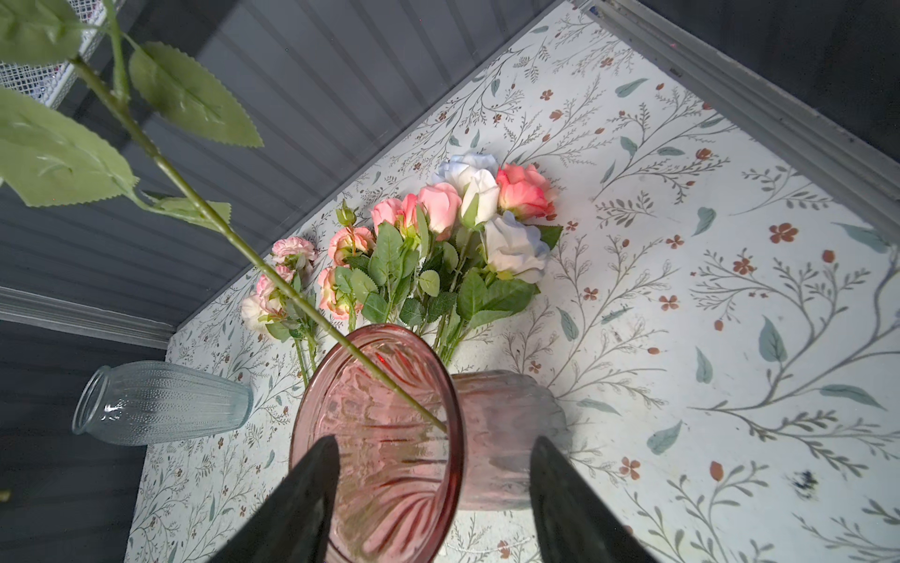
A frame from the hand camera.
1. Picture this frame reflected across its horizontal center line. On which side of the white rose seen at column 517, row 251, left or right, does the thick green flower stem seen at column 217, row 219 land?
left
2. If you stood facing the lens, would the white rose seen at column 517, row 251 be on your right compared to the thick green flower stem seen at column 217, row 219?
no
